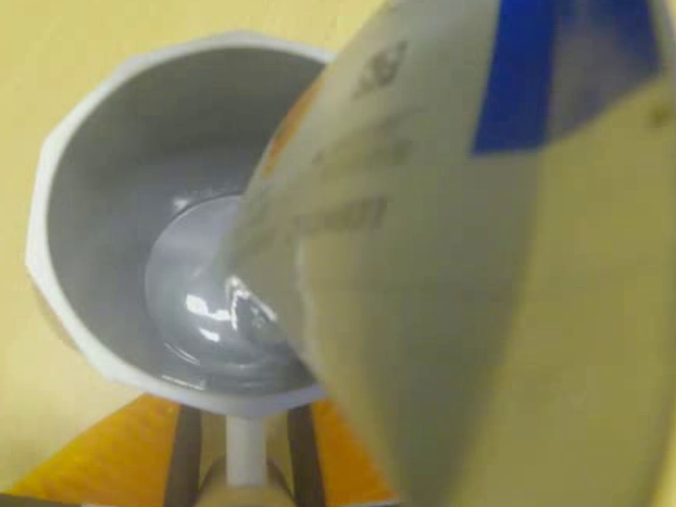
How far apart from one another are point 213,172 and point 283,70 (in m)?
0.047

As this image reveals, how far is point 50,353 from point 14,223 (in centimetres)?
7.2

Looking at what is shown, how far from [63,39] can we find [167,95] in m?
0.198

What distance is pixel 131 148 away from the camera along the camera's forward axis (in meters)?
0.107

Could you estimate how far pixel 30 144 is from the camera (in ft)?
0.685

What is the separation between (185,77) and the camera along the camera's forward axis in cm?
9.7

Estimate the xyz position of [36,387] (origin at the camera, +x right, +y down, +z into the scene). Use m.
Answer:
(-0.123, 0.072, 0.181)

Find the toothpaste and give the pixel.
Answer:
(487, 247)

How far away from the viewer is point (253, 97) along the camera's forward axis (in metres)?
0.111

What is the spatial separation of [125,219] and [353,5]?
0.219 m

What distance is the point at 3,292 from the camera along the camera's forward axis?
188 mm

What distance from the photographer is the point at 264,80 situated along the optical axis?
105 mm

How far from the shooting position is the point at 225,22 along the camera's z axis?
0.246 metres

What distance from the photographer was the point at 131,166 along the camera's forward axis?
0.111 metres

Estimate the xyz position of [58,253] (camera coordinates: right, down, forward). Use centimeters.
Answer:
(-5.1, 0.2, 8.3)
